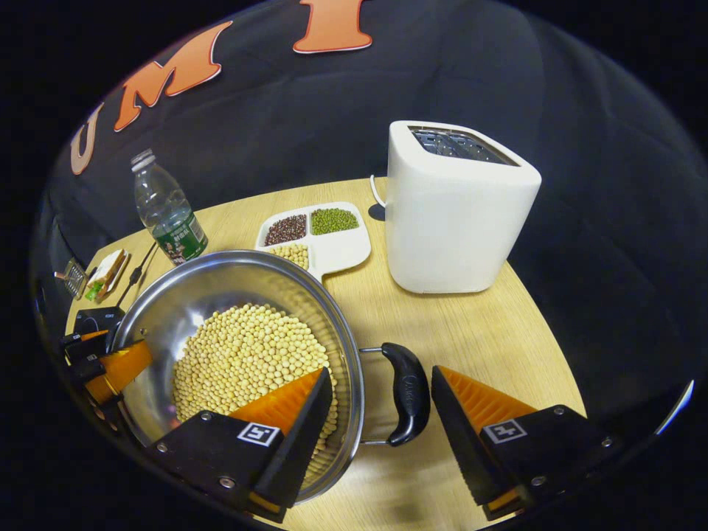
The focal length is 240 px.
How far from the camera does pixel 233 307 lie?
229 millimetres

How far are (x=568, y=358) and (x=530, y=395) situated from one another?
56.0 cm

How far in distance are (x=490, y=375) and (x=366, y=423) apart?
121 mm

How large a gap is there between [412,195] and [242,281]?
0.599ft

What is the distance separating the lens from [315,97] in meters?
0.375

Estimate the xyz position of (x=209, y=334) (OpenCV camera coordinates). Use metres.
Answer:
(-0.157, 0.081, 0.208)

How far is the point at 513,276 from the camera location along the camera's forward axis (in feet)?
0.822

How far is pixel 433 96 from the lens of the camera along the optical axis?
1.227ft

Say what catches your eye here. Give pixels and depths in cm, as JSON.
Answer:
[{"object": "white boxy toaster", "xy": [454, 214], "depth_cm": 16.2}]

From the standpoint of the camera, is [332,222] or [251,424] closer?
[251,424]

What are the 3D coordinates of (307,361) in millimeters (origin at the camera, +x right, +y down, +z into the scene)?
(-41, 91, 183)

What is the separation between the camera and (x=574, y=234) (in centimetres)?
37.4

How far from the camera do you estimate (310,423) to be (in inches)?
3.49

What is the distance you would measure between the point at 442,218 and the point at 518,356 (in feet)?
0.559

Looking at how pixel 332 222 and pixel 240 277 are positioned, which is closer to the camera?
pixel 240 277

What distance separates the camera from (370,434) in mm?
143

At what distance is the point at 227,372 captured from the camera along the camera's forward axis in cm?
17.8

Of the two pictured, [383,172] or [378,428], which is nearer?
[378,428]
